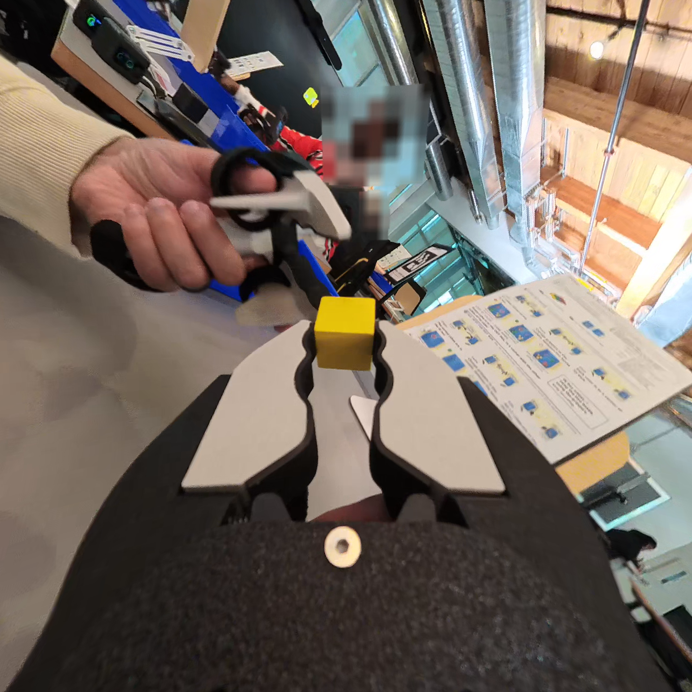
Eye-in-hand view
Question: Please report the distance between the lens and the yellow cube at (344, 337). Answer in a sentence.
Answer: From the lens, the yellow cube at (344, 337) is about 0.119 metres away.

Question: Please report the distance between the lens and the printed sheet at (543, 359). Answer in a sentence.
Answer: From the lens, the printed sheet at (543, 359) is about 0.477 metres away.

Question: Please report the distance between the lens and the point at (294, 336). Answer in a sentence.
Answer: From the lens, the point at (294, 336) is about 0.112 metres away.

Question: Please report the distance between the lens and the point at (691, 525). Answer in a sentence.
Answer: From the lens, the point at (691, 525) is about 4.316 metres away.

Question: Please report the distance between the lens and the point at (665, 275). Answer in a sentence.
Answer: From the lens, the point at (665, 275) is about 2.996 metres away.

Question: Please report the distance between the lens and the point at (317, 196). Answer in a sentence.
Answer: From the lens, the point at (317, 196) is about 0.139 metres away.

